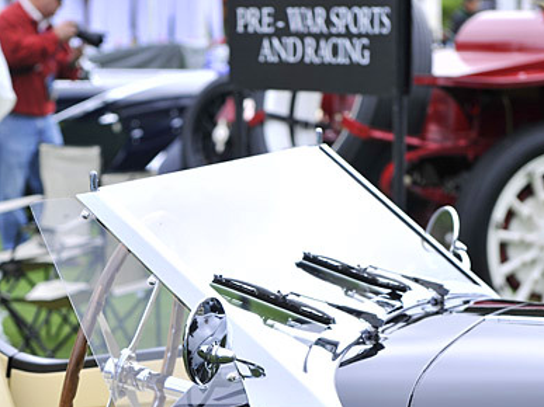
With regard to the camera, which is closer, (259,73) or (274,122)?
(259,73)

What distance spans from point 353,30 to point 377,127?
4.15ft

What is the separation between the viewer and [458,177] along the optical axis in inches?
282

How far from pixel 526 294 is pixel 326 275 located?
435 cm

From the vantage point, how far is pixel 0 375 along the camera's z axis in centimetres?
295

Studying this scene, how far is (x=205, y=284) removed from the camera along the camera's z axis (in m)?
2.20

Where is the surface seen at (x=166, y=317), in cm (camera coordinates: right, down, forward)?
(-17, 18, 218)

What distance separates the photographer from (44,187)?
7.09 meters

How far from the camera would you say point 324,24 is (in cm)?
589

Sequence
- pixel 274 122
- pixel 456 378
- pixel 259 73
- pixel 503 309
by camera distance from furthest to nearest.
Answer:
pixel 274 122, pixel 259 73, pixel 503 309, pixel 456 378

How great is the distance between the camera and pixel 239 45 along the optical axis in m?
6.38

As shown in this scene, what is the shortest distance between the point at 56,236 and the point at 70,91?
7971mm

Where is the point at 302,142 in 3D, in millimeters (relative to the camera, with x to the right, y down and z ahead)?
(168, -336, 7696)

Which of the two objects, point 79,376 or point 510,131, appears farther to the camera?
point 510,131

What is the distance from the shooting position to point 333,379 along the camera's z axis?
6.78ft

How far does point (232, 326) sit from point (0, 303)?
486cm

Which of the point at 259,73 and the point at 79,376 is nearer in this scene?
the point at 79,376

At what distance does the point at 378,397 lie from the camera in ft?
6.63

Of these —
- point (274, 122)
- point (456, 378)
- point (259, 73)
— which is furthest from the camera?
point (274, 122)

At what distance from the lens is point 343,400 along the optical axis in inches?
79.1

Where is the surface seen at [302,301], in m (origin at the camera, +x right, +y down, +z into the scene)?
(0.05, 0.16, 2.31)

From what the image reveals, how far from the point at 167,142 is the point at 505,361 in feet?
27.5

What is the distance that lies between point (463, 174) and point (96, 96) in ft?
13.1
